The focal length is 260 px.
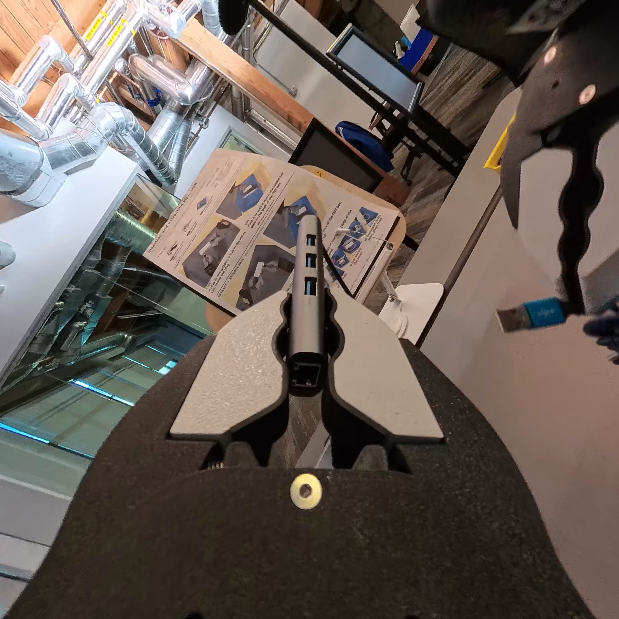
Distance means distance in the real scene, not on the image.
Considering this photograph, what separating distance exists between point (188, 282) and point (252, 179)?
0.224 metres

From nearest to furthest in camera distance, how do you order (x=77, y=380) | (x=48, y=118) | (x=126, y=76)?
(x=48, y=118), (x=126, y=76), (x=77, y=380)

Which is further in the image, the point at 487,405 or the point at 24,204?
the point at 24,204

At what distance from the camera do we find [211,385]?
2.96 inches

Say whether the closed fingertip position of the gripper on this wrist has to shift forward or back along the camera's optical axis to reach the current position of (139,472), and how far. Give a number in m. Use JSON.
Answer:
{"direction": "back", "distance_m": 0.089}

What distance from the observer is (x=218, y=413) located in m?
0.068

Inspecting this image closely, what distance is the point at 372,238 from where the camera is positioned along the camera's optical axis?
0.432 metres

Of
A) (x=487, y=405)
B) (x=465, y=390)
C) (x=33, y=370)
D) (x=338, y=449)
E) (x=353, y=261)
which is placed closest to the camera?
(x=487, y=405)

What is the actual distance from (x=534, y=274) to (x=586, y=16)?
0.274 metres

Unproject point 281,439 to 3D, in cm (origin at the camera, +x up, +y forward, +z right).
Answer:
(-129.2, 258.5, -28.1)

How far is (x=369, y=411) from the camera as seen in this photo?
0.068m

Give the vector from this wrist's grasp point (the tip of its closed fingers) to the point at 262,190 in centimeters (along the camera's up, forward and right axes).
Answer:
(20.7, 32.5, -8.4)

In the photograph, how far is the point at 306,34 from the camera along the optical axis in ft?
14.732

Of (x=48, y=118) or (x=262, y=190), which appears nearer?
(x=262, y=190)

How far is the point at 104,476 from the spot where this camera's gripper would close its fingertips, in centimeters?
10.8

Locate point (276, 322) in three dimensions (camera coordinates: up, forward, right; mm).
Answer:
(-5, 102, -13)

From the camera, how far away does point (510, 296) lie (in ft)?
1.136

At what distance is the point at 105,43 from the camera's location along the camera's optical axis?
2039 mm

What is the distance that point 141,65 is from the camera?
2506mm

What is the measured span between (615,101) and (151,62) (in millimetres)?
3759

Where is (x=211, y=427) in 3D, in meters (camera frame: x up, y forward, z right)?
(-0.029, 0.064, -0.024)

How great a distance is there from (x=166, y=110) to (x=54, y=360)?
3414 mm

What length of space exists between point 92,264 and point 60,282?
896 millimetres

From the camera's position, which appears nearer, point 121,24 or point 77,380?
point 121,24

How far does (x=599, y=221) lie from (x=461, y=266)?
1.242ft

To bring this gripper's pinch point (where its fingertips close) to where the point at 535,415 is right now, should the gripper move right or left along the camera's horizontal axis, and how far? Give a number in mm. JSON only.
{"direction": "right", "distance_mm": 221}

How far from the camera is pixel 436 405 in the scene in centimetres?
7.1
